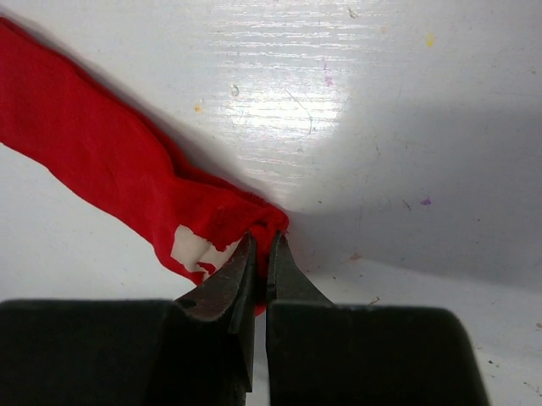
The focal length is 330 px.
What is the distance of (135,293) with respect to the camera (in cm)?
26.2

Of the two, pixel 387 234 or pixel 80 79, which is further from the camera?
pixel 80 79

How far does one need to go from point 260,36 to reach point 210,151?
0.055m

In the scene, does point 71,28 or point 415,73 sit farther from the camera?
point 71,28

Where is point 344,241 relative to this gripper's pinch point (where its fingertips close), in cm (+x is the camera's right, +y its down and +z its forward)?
(3.4, -0.1, -0.5)

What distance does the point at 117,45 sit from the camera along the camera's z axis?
0.138m

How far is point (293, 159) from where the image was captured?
0.132m

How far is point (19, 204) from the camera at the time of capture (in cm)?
26.6

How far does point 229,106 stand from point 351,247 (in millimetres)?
78

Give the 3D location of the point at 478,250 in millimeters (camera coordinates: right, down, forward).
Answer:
(73, 18, 120)

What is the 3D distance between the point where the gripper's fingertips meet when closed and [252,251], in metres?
0.031

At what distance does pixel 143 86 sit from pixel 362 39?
0.095 meters

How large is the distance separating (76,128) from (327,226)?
0.140 metres

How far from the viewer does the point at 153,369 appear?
0.030 m

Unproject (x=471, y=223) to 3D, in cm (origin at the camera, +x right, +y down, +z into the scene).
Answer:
(6.8, 0.8, 11.6)

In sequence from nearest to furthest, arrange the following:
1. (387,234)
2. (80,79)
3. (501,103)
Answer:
(501,103), (387,234), (80,79)

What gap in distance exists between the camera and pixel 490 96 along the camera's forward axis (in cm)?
9.3

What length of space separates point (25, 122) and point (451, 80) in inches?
8.38

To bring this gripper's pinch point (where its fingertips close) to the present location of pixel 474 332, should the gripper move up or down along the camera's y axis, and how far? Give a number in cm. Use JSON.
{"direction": "down", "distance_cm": 3.8}

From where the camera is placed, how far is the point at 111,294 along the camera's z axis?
28.5cm

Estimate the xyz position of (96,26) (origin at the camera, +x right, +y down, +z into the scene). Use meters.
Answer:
(-0.076, -0.073, 0.138)

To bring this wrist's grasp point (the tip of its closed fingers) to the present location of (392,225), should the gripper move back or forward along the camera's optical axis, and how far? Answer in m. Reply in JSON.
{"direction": "back", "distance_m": 0.020}

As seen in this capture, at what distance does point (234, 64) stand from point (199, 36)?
0.64 inches

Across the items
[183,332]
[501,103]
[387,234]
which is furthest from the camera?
[387,234]

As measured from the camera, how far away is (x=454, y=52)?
9.1 centimetres

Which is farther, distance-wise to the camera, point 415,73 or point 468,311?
point 468,311

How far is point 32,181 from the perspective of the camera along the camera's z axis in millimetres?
234
